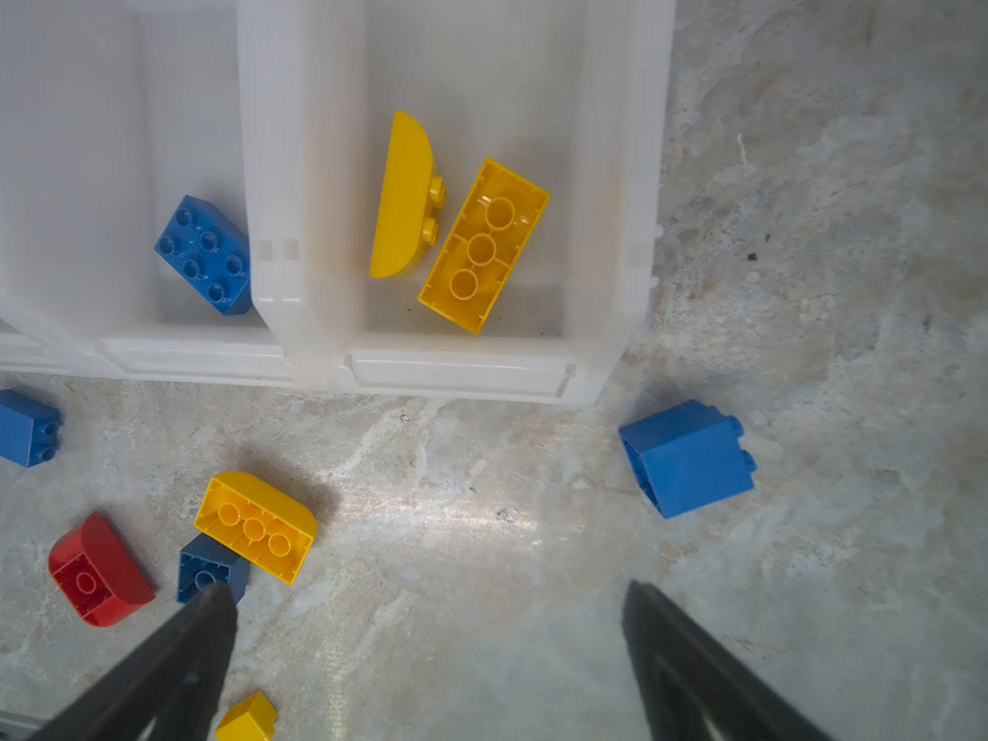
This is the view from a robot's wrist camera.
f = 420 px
Tell me whether the jaws would still fall short of the blue square lego @ (18, 425) once pushed 8 cm along their axis. (Y/N)
Y
The blue square lego @ (18, 425) sideways from the fingers: how far, in centimetres? A rough figure will do. Just the number. Use signs: + is left.
25
